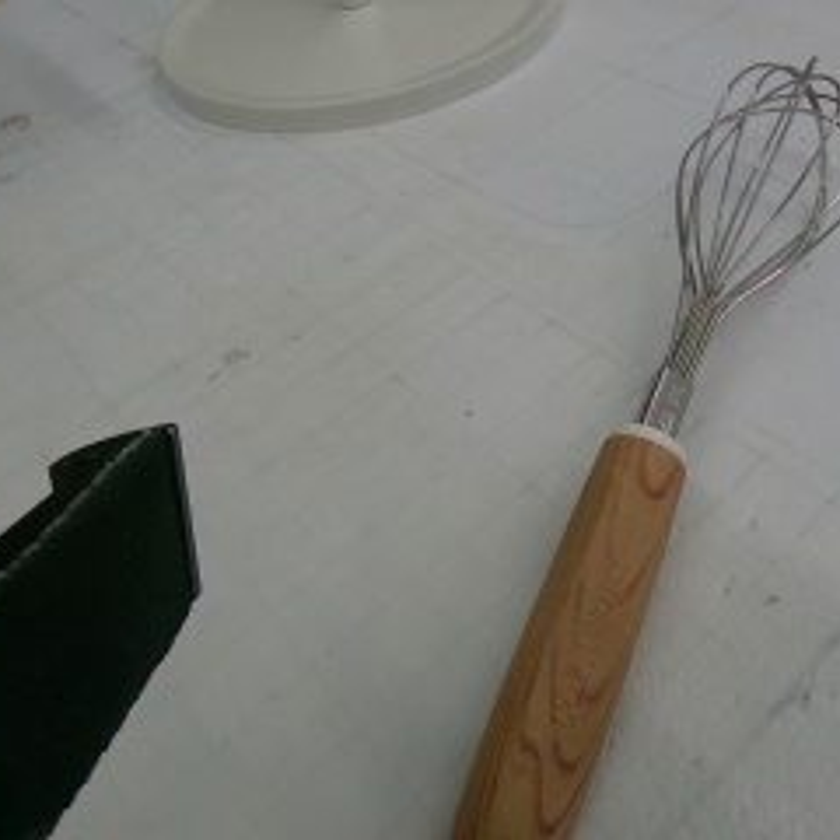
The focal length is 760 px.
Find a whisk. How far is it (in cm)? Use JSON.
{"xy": [775, 166], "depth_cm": 27.4}
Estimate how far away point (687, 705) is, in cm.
16.1
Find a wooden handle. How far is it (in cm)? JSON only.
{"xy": [575, 656], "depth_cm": 15.2}
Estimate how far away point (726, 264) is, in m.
0.246
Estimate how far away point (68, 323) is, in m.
0.273
